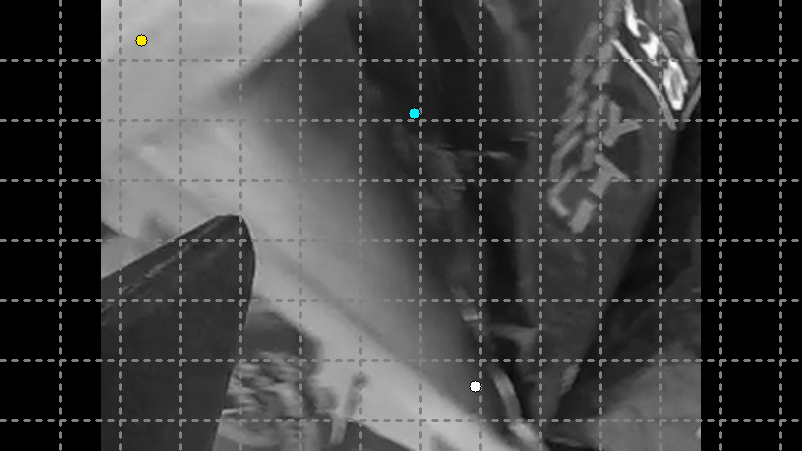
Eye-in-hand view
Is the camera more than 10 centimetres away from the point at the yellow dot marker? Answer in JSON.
{"estimate": true}
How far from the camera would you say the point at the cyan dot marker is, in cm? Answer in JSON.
{"estimate_cm": 15.2}
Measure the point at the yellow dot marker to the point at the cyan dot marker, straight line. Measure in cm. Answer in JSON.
{"estimate_cm": 4.6}
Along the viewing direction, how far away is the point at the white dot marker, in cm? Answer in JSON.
{"estimate_cm": 20.3}
